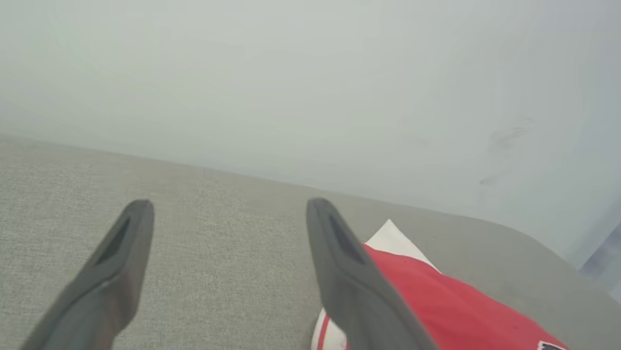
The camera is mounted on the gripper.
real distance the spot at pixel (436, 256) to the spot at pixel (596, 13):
63.2 cm
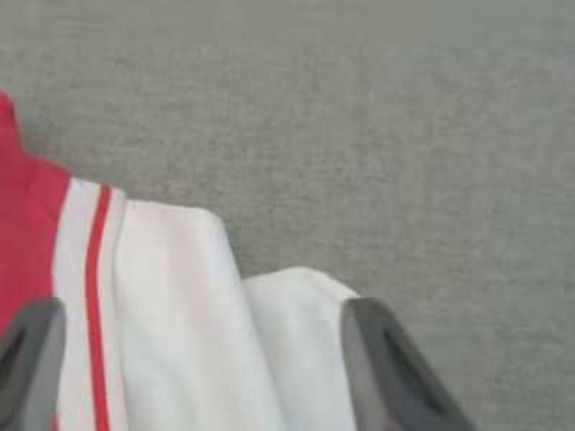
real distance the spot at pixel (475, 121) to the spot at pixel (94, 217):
13.8 cm
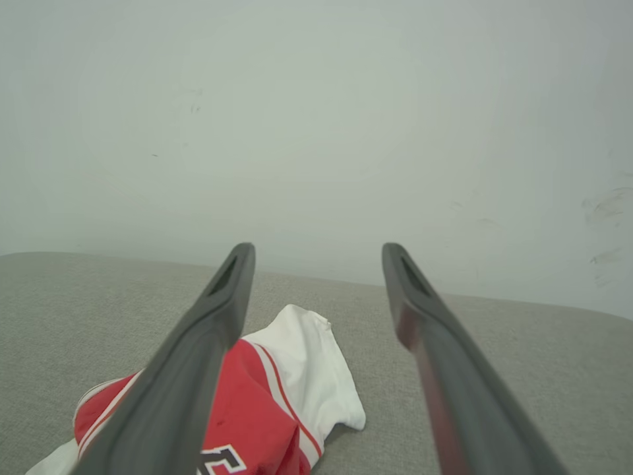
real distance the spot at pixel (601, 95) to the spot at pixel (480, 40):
20.4 cm
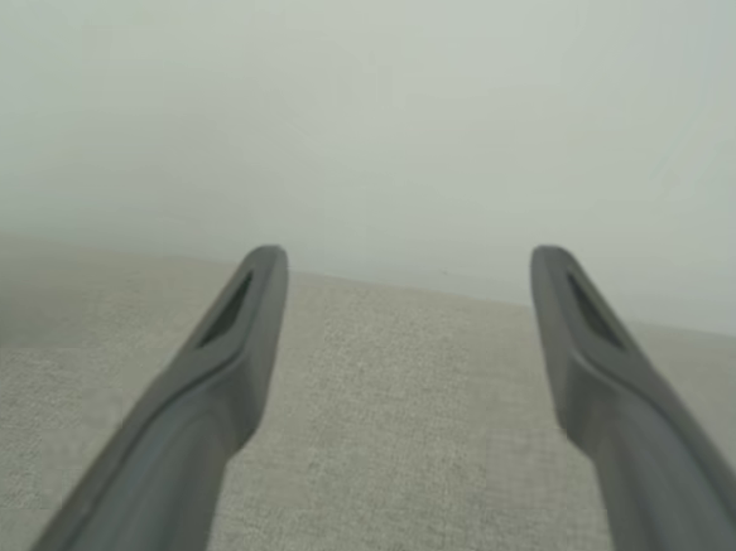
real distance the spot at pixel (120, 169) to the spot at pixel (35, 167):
11.3 cm
